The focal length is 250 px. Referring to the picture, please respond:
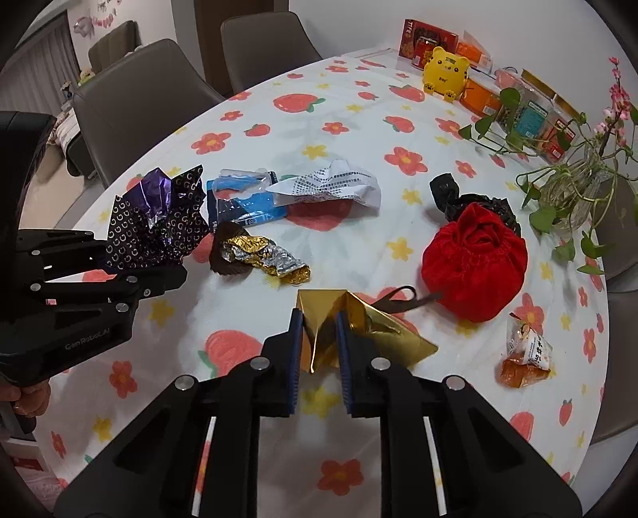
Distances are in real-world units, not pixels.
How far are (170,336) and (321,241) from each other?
0.495 ft

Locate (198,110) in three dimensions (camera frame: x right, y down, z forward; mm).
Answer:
(-383, -469, 613)

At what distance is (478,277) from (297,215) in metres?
0.16

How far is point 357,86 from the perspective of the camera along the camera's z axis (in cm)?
38.7

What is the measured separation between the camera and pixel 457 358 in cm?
16.4

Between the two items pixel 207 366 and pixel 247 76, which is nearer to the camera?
pixel 207 366

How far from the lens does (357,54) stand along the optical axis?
1.757 ft

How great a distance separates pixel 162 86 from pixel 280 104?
1.649ft

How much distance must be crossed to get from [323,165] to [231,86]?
2266mm

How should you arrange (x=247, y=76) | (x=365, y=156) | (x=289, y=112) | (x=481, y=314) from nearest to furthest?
(x=481, y=314), (x=365, y=156), (x=289, y=112), (x=247, y=76)

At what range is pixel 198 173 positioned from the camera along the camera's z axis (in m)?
0.14

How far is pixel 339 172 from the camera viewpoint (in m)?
0.20

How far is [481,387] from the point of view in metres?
0.15

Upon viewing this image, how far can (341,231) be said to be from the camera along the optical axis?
217 mm

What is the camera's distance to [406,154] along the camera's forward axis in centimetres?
28.1

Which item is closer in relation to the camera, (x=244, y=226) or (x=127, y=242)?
(x=127, y=242)

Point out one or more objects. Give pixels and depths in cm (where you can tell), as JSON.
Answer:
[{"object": "flowered tablecloth", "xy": [359, 132], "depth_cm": 29.8}, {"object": "red cloth pouch", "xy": [474, 259], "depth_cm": 14.1}, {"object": "yellow tiger toy", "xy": [445, 75], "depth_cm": 37.6}, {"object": "blue plastic packet", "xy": [243, 199], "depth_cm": 23.0}, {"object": "small snack packet", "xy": [526, 351]}, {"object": "gold foil paper", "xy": [396, 340], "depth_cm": 13.3}]

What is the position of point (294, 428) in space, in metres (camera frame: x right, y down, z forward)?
(-0.017, 0.118, 0.137)
